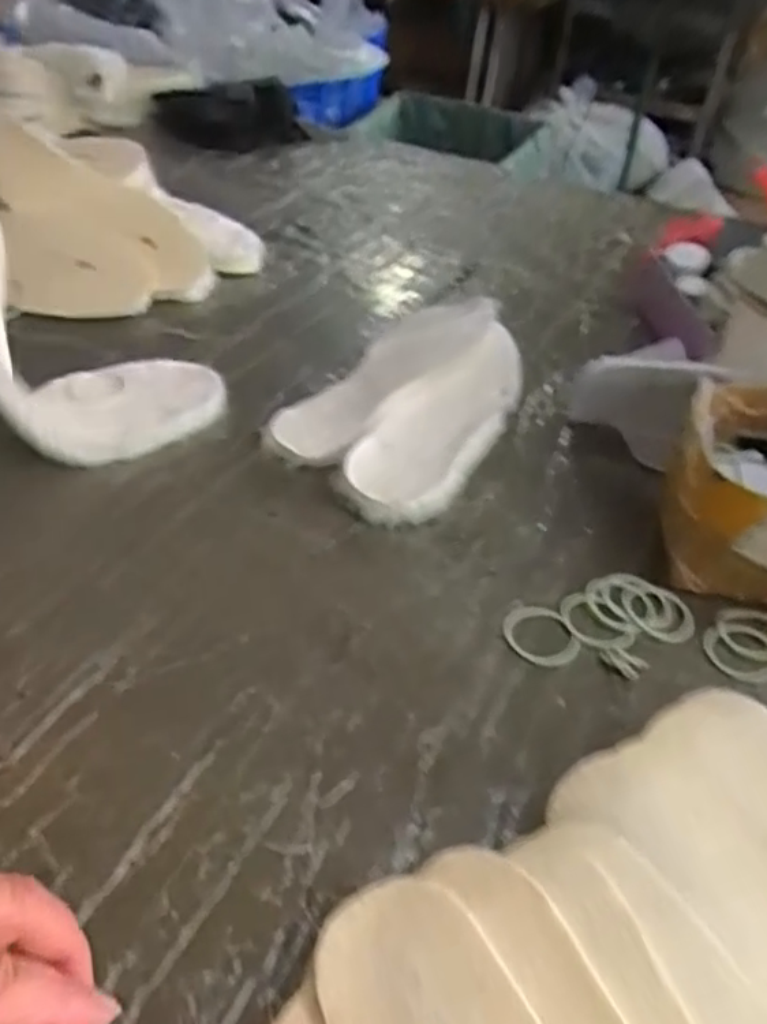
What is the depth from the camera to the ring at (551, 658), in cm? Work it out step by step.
Edges: (504, 640), (579, 641)
Physical size across the view ≈ 4.3 cm
Size in pixels = √((579 - 504)² + (641 - 640)²) = 75 px
Focal length ≈ 800 px
Depth = focal length · physical size / size in pixels = 800 · 4.3 / 75 = 45.9 cm
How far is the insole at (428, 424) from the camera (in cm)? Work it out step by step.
Edges: (506, 330), (366, 522)
Physical size across the view ≈ 17.8 cm
Size in pixels = √((506 - 366)² + (522 - 330)²) = 238 px
Depth = focal length · physical size / size in pixels = 800 · 17.8 / 238 = 59.8 cm
